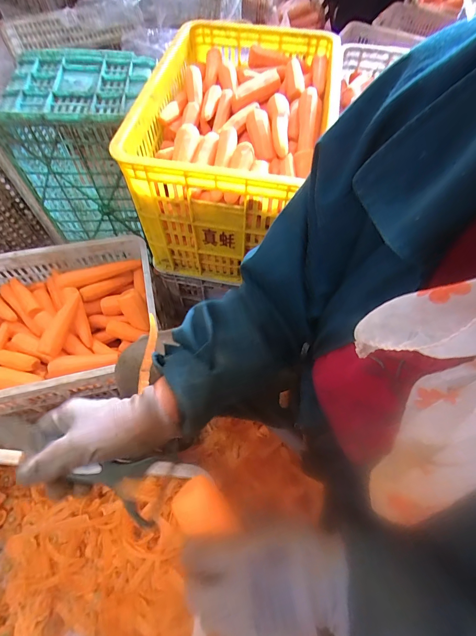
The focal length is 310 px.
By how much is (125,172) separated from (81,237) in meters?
0.586

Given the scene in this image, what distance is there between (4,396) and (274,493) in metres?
0.570

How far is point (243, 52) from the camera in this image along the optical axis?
734 mm

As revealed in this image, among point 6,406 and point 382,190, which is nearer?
point 382,190

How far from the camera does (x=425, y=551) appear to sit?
0.750 ft

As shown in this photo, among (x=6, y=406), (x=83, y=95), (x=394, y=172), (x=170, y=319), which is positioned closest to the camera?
(x=394, y=172)

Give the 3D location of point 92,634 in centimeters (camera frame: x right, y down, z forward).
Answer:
(-29.6, 64.5, 63.3)

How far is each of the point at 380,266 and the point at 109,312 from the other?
694 mm

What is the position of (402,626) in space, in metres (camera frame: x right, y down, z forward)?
(0.116, 0.218, 0.219)

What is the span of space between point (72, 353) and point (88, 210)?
43.6 centimetres

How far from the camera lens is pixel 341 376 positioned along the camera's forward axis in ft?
0.928

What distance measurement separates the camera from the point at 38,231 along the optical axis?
1053 millimetres

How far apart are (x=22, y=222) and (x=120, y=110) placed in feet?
1.841

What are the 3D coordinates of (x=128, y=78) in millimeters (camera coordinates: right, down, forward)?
(-262, -575, 746)

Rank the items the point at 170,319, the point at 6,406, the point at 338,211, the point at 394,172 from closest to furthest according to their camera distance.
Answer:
1. the point at 394,172
2. the point at 338,211
3. the point at 6,406
4. the point at 170,319

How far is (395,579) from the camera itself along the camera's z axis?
0.229 m

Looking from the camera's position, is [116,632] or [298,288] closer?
[298,288]

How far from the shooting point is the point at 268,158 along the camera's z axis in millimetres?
586

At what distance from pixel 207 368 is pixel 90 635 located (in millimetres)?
734

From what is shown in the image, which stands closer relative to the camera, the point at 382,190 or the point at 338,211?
the point at 382,190

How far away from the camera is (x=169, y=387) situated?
30.0 cm

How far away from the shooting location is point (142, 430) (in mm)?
279

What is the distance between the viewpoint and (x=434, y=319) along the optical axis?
0.151m
